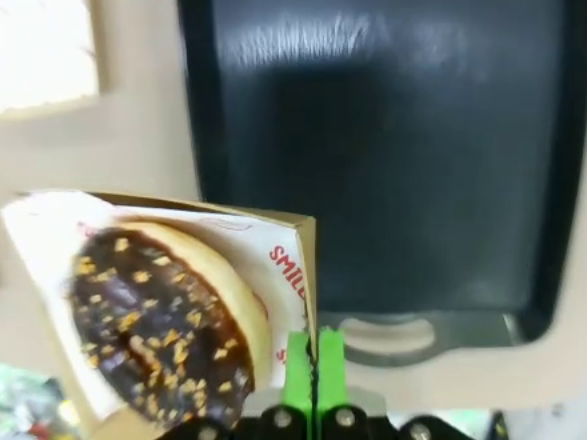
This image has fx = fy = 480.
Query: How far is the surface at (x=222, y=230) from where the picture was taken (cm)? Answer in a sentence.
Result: Relative to the camera, the surface at (x=222, y=230) sits at a depth of 14.9cm.
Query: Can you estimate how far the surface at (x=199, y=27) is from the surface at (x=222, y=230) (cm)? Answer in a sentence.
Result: From the surface at (x=222, y=230) to the surface at (x=199, y=27) it is 22.8cm.
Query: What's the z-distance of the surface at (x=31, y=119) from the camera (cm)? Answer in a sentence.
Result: The surface at (x=31, y=119) appears at a camera distance of 38.8cm.
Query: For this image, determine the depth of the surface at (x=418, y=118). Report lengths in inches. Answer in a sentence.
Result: The distance between the lens and the surface at (x=418, y=118) is 13.2in.
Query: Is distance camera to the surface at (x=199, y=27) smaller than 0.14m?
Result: No
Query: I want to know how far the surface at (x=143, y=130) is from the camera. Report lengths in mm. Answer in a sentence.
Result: Relative to the camera, the surface at (x=143, y=130) sits at a depth of 377mm.
